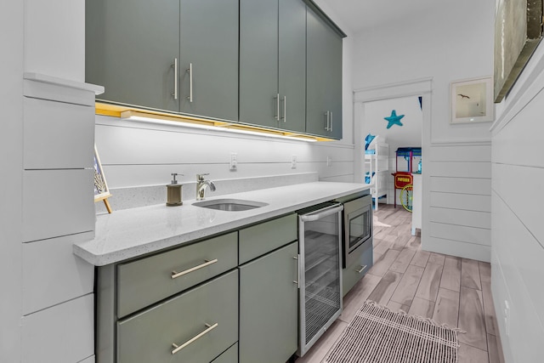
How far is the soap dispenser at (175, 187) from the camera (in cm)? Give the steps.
Opposite edges: (174, 172), (174, 206)
Physical span ~ 18.1 cm
Span in pixels = 206 - 172 = 34 px
Focal length ~ 270 px
Distance from the camera = focal length * physical span / span in pixels = 270 * 18.1 / 34 = 143.7 cm
